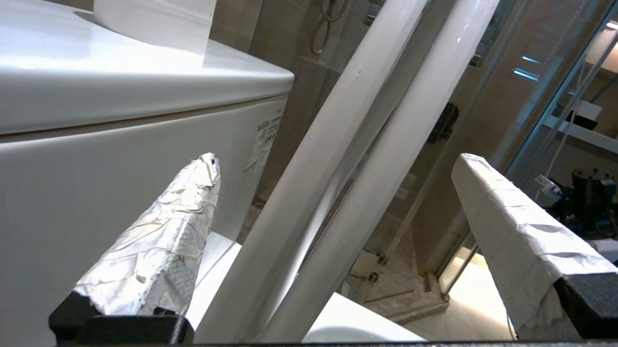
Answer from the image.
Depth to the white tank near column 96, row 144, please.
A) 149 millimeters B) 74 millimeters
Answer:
A
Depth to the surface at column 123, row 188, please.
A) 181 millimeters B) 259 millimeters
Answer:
A
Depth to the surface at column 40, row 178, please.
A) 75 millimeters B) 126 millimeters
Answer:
B
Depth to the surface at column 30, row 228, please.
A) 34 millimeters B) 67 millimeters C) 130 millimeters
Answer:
C
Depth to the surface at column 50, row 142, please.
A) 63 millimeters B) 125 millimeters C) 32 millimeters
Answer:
B
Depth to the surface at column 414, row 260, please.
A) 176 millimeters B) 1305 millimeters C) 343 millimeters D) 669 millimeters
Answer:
B
